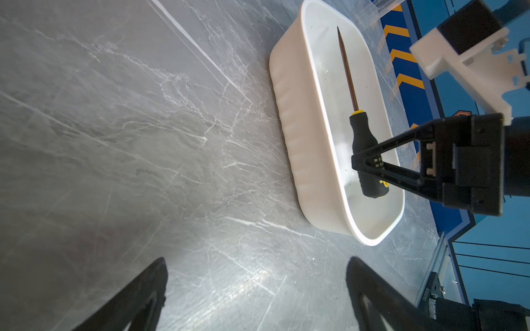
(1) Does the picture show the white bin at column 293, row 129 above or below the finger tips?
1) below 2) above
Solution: 2)
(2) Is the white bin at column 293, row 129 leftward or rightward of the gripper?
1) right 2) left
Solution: 1)
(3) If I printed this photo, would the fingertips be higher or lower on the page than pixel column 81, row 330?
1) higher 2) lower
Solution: 1)
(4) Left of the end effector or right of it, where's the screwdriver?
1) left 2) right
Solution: 2)
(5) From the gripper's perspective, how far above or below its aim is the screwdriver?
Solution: 0.7 inches up.
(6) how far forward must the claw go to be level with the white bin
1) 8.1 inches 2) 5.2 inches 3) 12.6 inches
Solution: 2)
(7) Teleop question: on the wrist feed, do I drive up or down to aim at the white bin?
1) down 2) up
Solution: 2)
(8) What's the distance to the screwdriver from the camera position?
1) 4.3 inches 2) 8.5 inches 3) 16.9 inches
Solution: 2)
